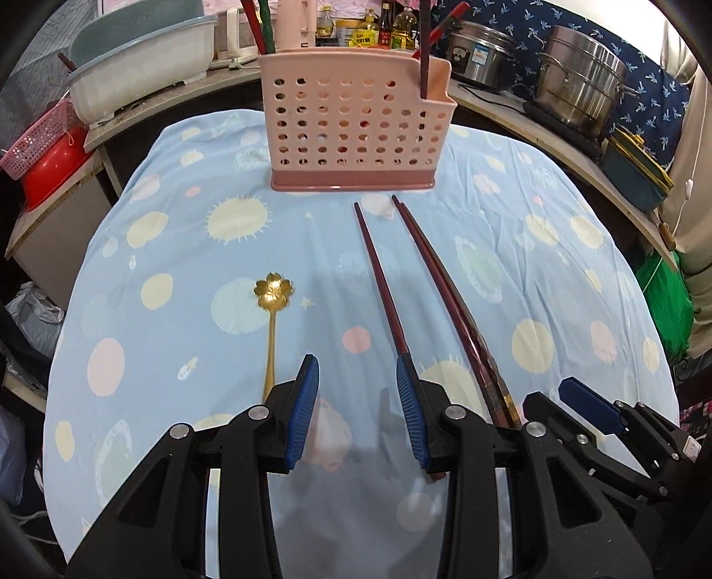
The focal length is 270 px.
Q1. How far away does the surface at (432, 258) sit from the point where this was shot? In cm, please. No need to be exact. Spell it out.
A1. Twenty-three centimetres

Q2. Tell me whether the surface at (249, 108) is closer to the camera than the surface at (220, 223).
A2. No

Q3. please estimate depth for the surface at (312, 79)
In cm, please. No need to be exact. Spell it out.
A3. Eighteen centimetres

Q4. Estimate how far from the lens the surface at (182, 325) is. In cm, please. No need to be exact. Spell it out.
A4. Seventeen centimetres

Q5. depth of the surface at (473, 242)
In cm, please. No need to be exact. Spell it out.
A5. Twenty-five centimetres

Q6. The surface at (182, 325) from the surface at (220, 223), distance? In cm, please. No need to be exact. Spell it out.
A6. Eleven centimetres

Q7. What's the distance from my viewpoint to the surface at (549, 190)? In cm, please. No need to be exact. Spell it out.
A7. Thirty-three centimetres

